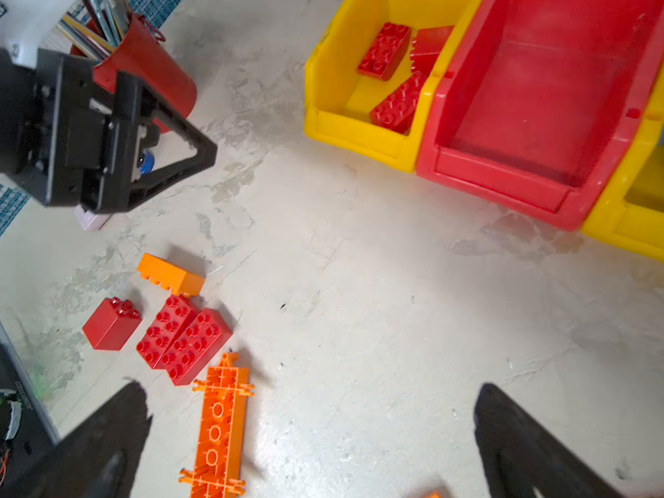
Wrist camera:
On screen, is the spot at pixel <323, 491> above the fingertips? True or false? False.
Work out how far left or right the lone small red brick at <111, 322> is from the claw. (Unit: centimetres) 20.9 cm to the left to line up with the lone small red brick at <111, 322>.
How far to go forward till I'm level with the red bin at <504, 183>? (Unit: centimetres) Something like 17.9 cm.
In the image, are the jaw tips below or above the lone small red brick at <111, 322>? The jaw tips appear below the lone small red brick at <111, 322> in the image.
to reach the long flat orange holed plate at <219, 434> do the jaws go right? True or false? false
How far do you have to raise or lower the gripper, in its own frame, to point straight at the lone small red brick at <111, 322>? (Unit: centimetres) In the gripper frame, the vertical correction needed to align with the lone small red brick at <111, 322> is 15.5 cm down.
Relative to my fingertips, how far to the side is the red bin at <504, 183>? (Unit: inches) Something like 5.8 in to the right.
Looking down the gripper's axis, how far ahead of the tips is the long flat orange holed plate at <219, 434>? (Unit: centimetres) 11.4 cm forward.
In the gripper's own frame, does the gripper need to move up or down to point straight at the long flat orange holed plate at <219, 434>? For pointing at the long flat orange holed plate at <219, 434>, the required vertical shift in the gripper frame is down.
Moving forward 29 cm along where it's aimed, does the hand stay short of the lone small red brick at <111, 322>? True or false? false
